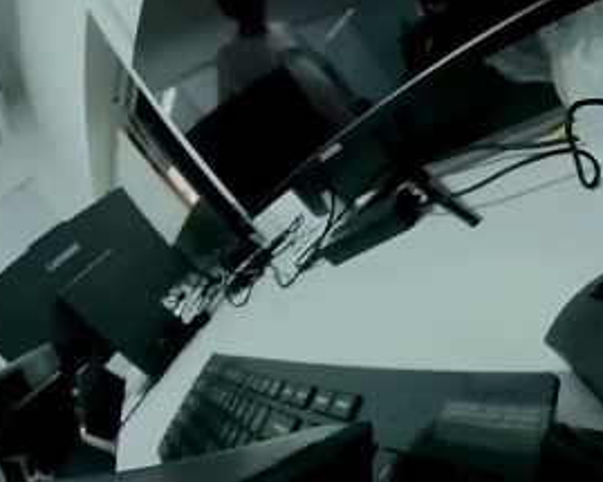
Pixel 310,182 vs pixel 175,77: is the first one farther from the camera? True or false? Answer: True
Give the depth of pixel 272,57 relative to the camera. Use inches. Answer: Approximately 14.5 in
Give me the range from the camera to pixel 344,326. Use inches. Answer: Approximately 11.3 in
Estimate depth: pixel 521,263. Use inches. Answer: Approximately 6.6 in
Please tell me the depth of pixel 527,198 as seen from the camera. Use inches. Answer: Approximately 8.3 in
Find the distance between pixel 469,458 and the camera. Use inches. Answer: Approximately 3.2 in
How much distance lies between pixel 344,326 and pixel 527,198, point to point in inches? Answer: Approximately 7.3 in
